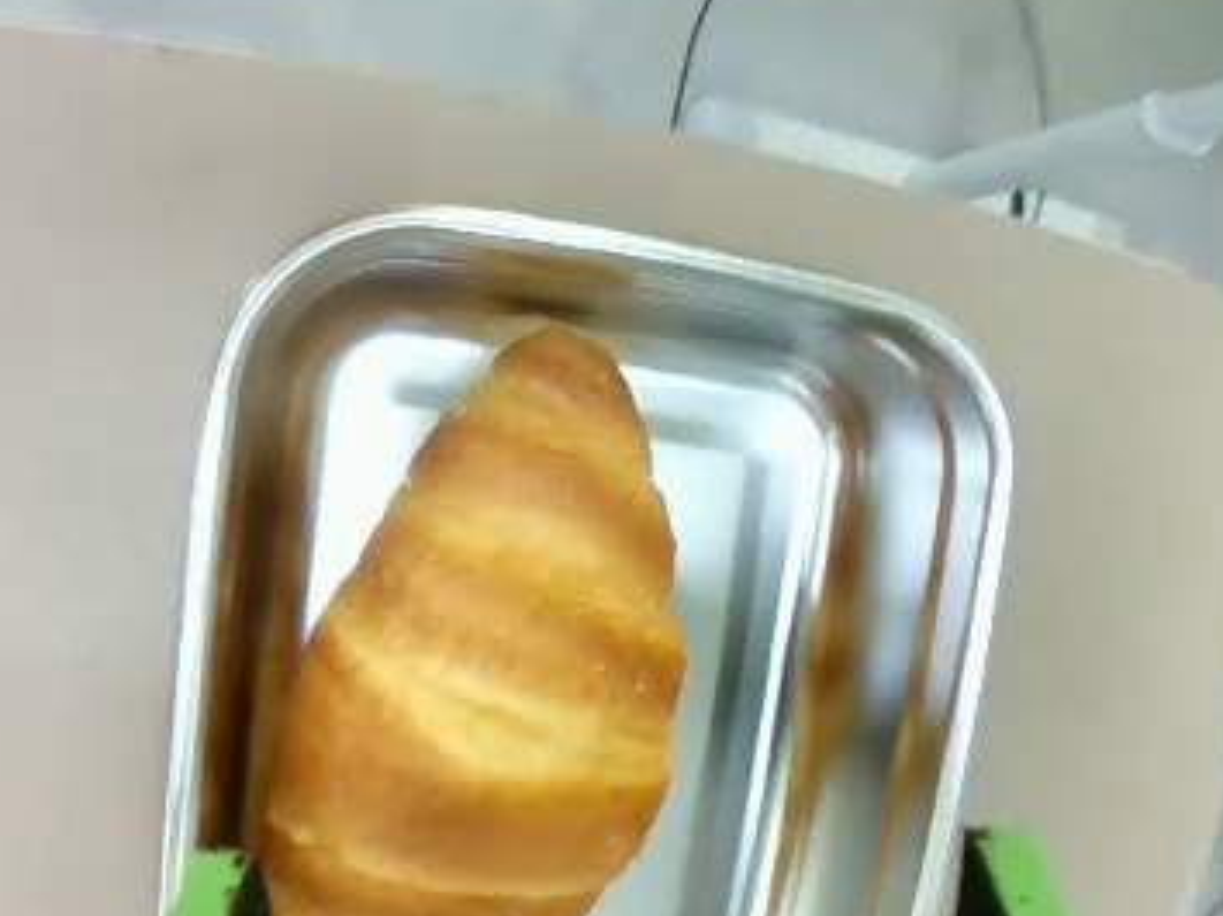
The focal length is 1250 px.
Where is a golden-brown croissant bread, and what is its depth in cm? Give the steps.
Pixel: (485, 696)
Opposite edges: (314, 633), (647, 829)
Apparent span = √((647 − 314)² + (829 − 633)²) = 386 px
Physical span ≈ 6.4 cm
Distance = focal length × physical span / apparent span = 1250 × 6.4 / 386 = 20.7 cm
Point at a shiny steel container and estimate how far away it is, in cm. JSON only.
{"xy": [931, 471], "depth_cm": 21.0}
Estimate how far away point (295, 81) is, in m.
0.221
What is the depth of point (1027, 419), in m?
0.256
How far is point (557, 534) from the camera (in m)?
0.195
